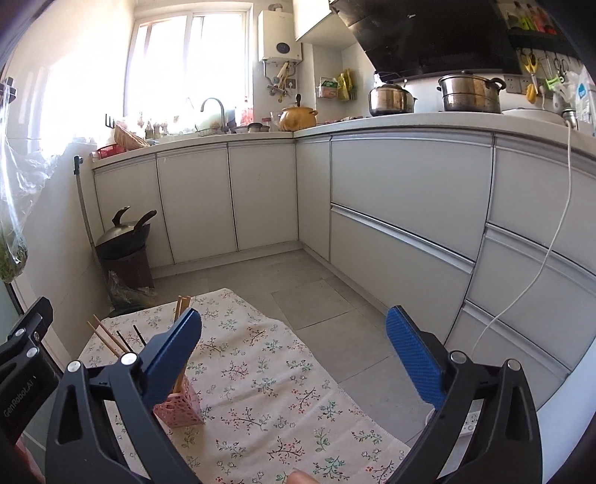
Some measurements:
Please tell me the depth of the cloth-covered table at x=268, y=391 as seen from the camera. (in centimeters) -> 35.5 centimeters.
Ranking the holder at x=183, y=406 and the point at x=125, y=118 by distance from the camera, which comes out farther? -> I think the point at x=125, y=118.
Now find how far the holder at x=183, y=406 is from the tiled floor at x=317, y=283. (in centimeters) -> Approximately 97.7 centimeters.
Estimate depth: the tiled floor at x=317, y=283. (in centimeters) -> I'd say 118.7 centimeters.
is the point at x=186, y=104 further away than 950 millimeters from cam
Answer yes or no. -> yes
